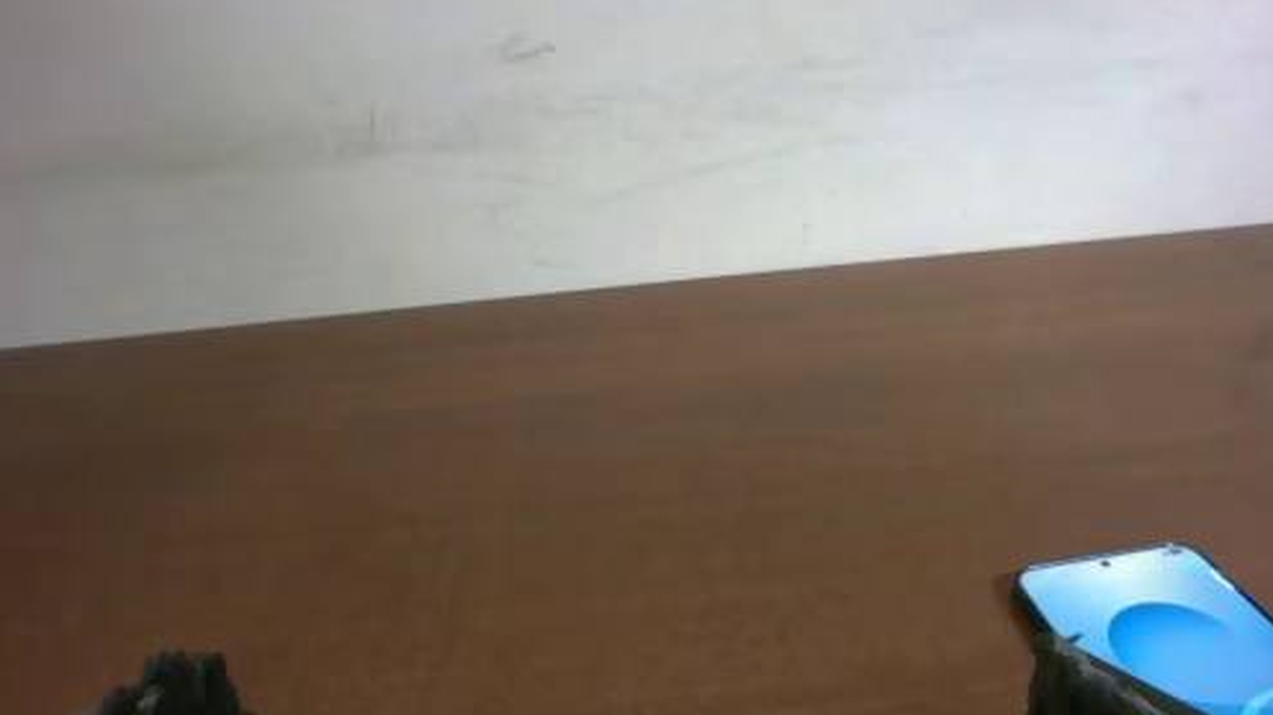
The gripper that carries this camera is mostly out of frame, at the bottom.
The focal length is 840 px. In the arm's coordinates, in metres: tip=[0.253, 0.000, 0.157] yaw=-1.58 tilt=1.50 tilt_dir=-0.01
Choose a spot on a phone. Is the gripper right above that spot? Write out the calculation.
Phone: pixel (1148, 608)
Spot straight below the gripper: below the image
Error right in the image ≈ 0.176 m
Error up in the image ≈ 0.159 m
Image right, in the arm's axes = (cos(yaw), sin(yaw)) = (cos(-1.58), sin(-1.58)) = (-0.009, -1.000)
Image up, in the arm's axes = (-sin(yaw), cos(yaw)) = (1.000, -0.009)
Move = error right · image right + error up · image up = 0.176 · (-0.009, -1.000) + 0.159 · (1.000, -0.009) = (0.157, -0.177) m
New position = tip + move = (0.253, 0.000) + (0.157, -0.177) = (0.410, -0.177) m
Length of the move = √(0.157² + (-0.177)²) = 0.237 m
Lined up (within 0.02 m)? 0.237 ≥ 0.02, so no
